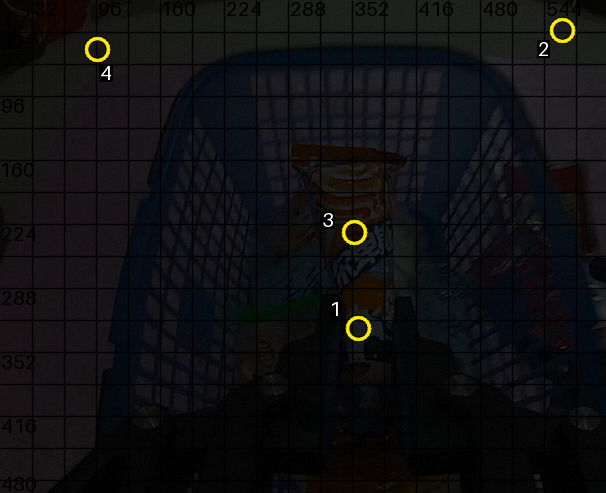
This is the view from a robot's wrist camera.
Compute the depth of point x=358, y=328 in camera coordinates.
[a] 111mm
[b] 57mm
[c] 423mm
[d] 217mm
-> a
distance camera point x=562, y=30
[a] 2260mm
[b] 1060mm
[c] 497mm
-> b
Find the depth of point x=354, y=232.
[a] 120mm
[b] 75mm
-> a
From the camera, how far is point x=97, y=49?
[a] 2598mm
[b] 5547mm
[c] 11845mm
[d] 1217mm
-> d
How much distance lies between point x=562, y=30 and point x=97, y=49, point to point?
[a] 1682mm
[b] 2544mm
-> a
